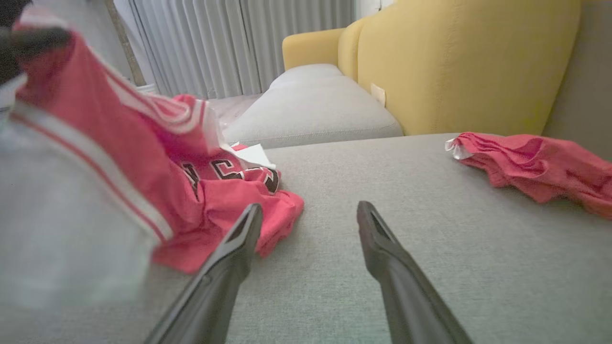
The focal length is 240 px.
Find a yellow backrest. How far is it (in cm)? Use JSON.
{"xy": [464, 59], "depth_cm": 48.1}
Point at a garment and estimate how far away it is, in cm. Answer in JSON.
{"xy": [545, 165], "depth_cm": 20.4}
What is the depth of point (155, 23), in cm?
320.3
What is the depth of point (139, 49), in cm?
326.2
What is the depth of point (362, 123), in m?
0.652
